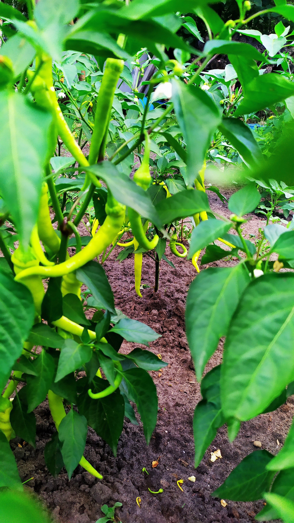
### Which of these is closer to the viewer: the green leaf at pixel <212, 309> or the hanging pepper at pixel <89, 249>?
the green leaf

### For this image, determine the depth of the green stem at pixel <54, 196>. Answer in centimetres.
44.6 cm

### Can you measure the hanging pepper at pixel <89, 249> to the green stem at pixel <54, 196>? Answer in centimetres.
6.8 cm

